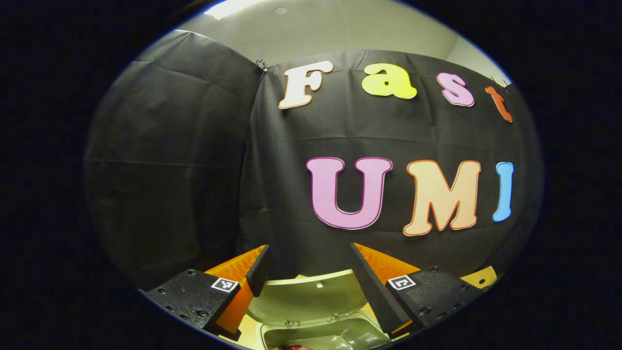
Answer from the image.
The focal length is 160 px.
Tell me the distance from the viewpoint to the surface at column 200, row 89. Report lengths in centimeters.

Approximately 36.3 centimeters.

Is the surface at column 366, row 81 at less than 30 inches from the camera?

Yes.

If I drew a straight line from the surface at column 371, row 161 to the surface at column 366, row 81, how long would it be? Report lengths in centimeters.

Approximately 38.6 centimeters.

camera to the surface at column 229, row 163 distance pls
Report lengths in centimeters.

Approximately 56.3 centimeters.

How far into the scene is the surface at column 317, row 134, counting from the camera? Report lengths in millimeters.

Approximately 527 millimeters.

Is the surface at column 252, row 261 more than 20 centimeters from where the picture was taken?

No.

